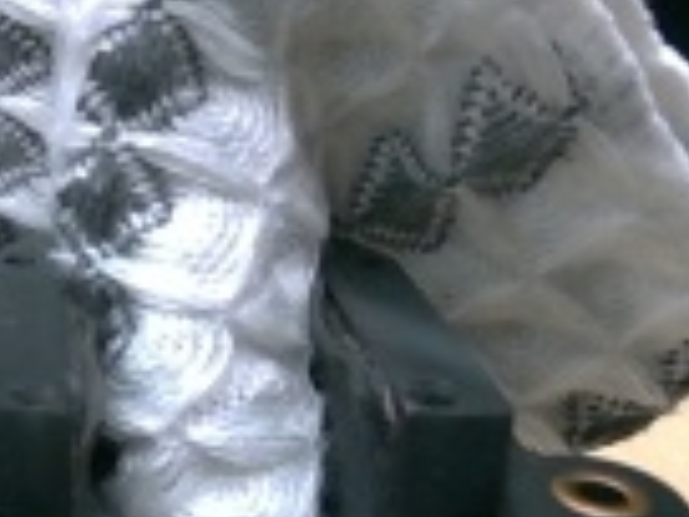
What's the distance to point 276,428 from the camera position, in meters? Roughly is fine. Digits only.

0.08

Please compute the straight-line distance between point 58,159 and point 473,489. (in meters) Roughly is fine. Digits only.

0.04

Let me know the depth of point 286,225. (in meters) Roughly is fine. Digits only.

0.08

